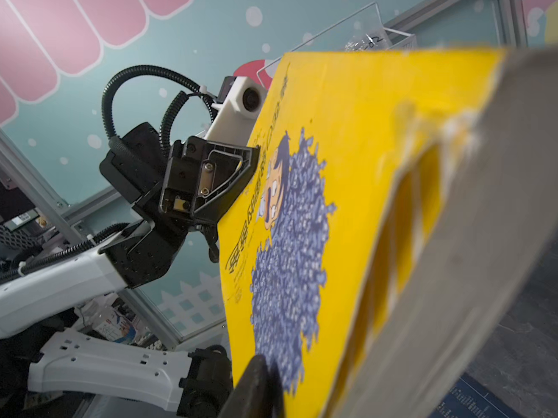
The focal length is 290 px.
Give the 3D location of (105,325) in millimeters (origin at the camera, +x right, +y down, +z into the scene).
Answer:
(-517, 328, 909)

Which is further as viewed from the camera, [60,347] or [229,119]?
[60,347]

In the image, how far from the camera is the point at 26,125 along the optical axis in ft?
2.077

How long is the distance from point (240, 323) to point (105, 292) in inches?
11.02

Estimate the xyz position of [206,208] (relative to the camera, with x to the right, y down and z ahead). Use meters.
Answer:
(-0.059, 0.000, 0.246)

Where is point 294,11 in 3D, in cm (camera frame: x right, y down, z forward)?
(3.3, -34.8, 54.2)

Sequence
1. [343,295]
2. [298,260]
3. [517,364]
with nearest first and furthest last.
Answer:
1. [343,295]
2. [298,260]
3. [517,364]

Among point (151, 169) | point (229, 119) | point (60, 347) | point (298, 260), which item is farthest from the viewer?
point (60, 347)

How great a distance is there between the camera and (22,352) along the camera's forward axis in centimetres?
39.0

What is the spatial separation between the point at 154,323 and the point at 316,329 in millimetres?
827

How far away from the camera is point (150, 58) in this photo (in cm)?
58.1

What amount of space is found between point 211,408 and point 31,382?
0.229 m

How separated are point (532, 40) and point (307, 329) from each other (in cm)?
74.4

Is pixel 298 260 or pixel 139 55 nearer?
pixel 298 260

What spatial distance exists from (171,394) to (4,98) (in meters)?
0.620

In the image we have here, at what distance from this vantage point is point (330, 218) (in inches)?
3.06

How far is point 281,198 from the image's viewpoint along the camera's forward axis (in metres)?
0.128

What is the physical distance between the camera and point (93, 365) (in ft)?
1.331

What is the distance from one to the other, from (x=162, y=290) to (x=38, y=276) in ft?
1.429

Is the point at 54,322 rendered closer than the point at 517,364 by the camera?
No

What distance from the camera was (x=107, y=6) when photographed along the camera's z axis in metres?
0.555

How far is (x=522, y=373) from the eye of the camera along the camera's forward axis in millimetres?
334

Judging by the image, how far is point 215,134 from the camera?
273 millimetres
